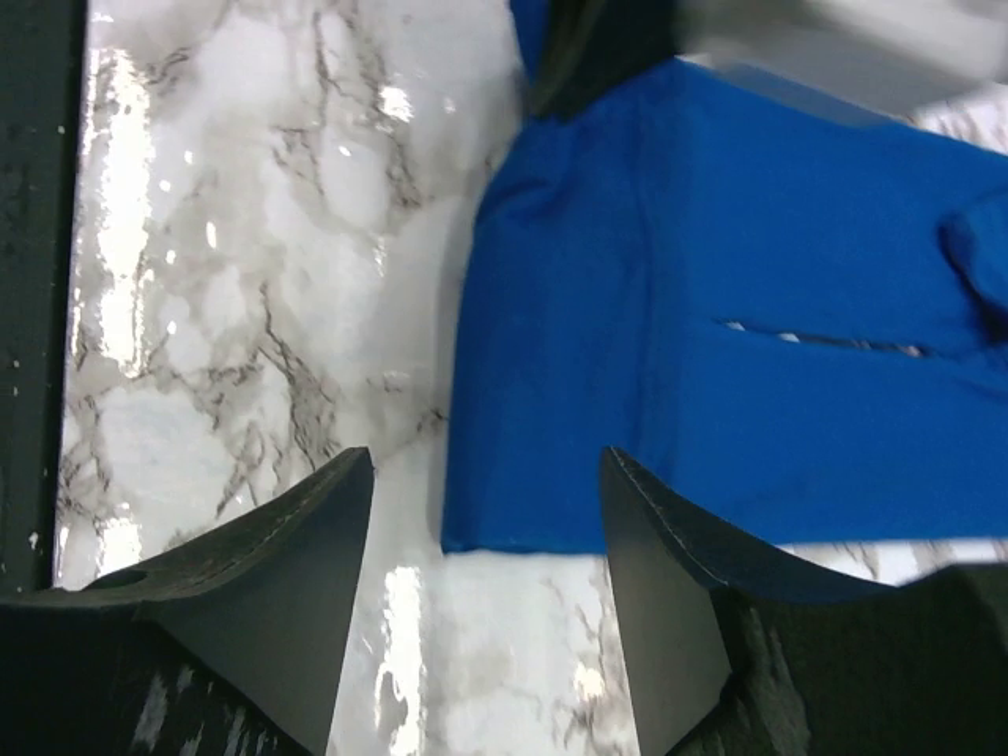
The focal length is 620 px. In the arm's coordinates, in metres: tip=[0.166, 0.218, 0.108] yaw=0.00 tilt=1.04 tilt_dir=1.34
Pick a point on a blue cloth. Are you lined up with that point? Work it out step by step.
Blue cloth: at (695, 208)
Spot straight below the gripper: (404, 461)
Offset right in the picture: about 0.134 m
Offset up in the picture: about 0.116 m
Picture right, in the arm's axes = (cos(yaw), sin(yaw)) = (cos(0.00), sin(0.00)) = (1.000, 0.000)
Picture up, in the arm's axes = (-sin(yaw), cos(yaw)) = (0.000, 1.000)
Move = offset right * picture right + offset up * picture up = 0.134 * (1.000, 0.000) + 0.116 * (0.000, 1.000) = (0.134, 0.116) m
Target = tip + move = (0.166, 0.218) + (0.134, 0.116) = (0.300, 0.334) m
Distance to move = sqrt(0.134^2 + 0.116^2) = 0.177 m
Lined up (within 0.02 m)? 0.177 >= 0.02, so no
